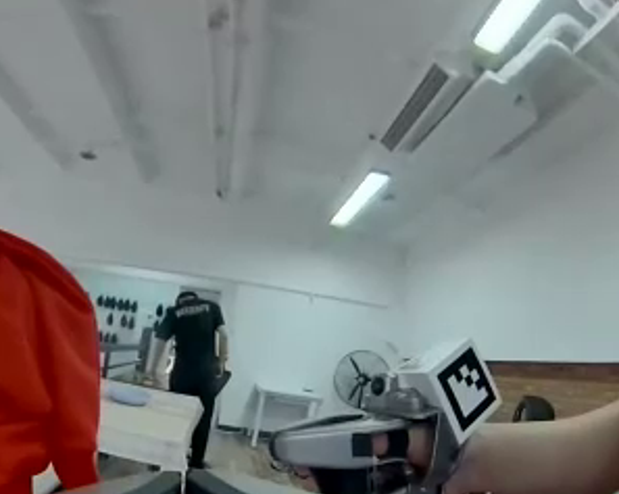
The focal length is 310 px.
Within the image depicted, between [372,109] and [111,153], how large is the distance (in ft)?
10.626

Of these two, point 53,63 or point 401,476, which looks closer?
point 401,476

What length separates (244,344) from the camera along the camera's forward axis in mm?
4169

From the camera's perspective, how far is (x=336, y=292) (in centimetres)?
466.8

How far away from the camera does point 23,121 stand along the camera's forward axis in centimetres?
276.8

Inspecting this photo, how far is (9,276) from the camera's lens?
0.158 metres

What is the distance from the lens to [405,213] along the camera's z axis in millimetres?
4200

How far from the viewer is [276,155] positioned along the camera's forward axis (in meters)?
3.838

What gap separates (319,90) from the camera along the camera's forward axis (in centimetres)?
291.2

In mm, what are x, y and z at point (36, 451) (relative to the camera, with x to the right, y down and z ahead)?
(-167, 131, 123)

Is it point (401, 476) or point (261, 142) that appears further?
point (261, 142)

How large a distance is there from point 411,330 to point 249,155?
10.294ft

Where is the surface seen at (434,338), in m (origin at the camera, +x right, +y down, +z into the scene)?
(1.570, 1.053, 3.940)

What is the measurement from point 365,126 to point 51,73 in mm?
3200

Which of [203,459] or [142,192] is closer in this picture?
[203,459]

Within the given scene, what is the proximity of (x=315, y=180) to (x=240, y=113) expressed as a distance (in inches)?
57.95

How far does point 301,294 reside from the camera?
179.55 inches
